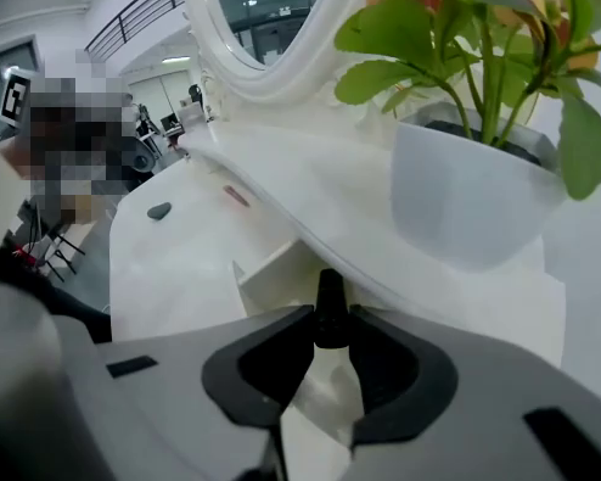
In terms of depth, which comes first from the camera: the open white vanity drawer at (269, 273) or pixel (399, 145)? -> Closer: pixel (399, 145)
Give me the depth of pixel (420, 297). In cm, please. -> Somewhere near 7.8 cm.
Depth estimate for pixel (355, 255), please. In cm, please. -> The depth is 10.2 cm.
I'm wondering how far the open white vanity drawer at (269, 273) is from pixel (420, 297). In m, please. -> 0.105 m
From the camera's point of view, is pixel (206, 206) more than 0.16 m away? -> Yes
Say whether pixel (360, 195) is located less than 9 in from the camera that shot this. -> Yes
